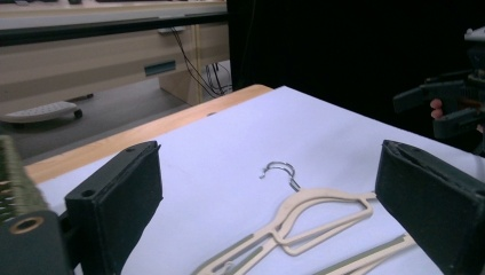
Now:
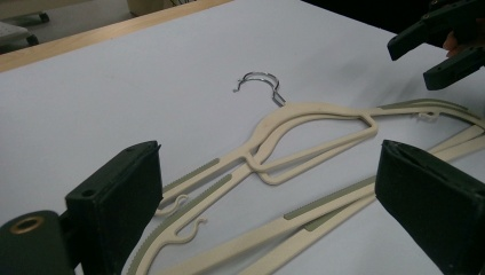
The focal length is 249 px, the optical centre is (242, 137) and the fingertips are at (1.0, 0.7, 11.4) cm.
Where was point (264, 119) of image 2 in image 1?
[284, 202]
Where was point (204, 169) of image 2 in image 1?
[243, 241]
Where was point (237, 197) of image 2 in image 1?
[267, 264]
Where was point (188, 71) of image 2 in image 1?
[224, 160]
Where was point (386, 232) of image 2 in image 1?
out of view
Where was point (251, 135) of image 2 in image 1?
[275, 215]
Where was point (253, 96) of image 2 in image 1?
[275, 182]
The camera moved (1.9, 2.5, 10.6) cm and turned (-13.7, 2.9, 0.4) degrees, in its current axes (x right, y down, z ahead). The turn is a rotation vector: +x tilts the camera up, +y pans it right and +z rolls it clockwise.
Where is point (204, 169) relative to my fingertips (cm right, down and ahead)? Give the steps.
In image 1: (243, 241)
Lens distortion: small
With the camera's turn undone = (243, 241) rotated by (13.7, -2.9, -0.4) degrees = (231, 176)
Parallax in x = 231 - 204 = 27 px
Pixels from centre = 231 - 242 = -11 px
Depth = (focal length * move right - pixels from centre * move ahead) / parallax = (249 * 1.9 - (-11) * 10.6) / 27 = (473.1 - (-116.6)) / 27 = 589.7 / 27 = 21.8 cm
Right of the camera = (x - centre x) * depth / focal length = (204 - 242) * 21.8 / 249 = -3.3 cm
Down from the camera = (y - centre y) * depth / focal length = (169 - 137) * 21.8 / 249 = 2.8 cm
From the fingertips = (right, down, depth) - fingertips = (-3.3, 2.8, 21.8) - (1.0, 0.7, 11.4) = (-4.3, 2.1, 10.4) cm
Between the fingers? no
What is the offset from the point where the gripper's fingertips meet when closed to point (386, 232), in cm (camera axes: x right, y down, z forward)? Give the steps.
In image 1: out of view, so can't triangulate
Depth by eye ~ 19.8 cm
Right of the camera = (x - centre x) * depth / focal length = (386 - 242) * 19.8 / 249 = 11.5 cm
Down from the camera = (y - centre y) * depth / focal length = (232 - 137) * 19.8 / 249 = 7.6 cm
From the fingertips = (right, down, depth) - fingertips = (11.5, 7.6, 19.8) - (1.0, 0.7, 11.4) = (10.5, 6.9, 8.4) cm
Between the fingers? no
